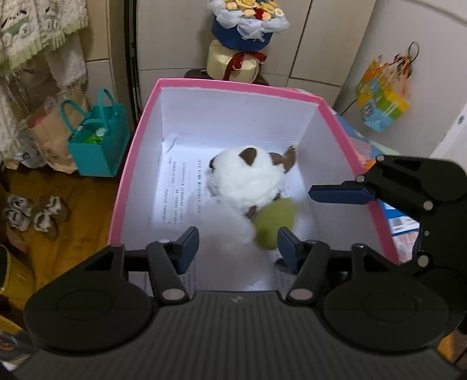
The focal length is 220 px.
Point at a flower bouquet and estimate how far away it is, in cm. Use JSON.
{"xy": [248, 17], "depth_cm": 49.3}
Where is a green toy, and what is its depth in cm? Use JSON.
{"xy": [274, 222], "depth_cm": 20.2}
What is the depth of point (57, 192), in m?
0.89
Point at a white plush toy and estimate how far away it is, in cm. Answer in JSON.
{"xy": [245, 178], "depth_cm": 21.2}
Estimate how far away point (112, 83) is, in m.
0.90
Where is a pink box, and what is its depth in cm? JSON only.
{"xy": [128, 163], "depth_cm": 14.1}
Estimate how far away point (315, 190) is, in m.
0.18
